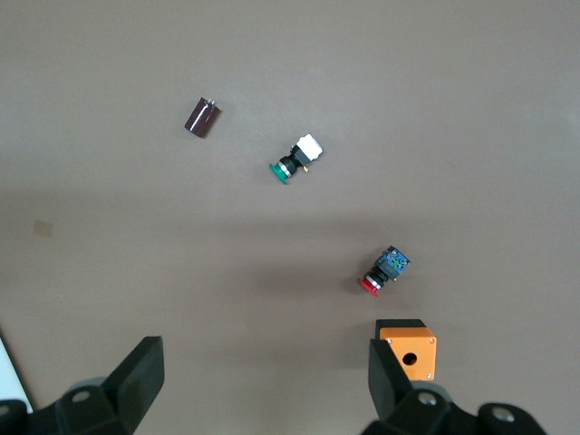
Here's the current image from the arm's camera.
**The orange box — depth in inches? Return JSON.**
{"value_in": 20.5}

**Where in the image do you see a dark cylinder, and how far from the camera (in inches)? Return JSON.**
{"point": [202, 117], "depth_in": 20.0}

**Find the real distance, not the image one, between pixel <483, 228> and pixel <564, 354>. Report lengths in inches. Return JSON.**
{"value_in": 10.4}

**How far back from the lens is the green-capped button in inches? Return JSON.**
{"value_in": 20.4}

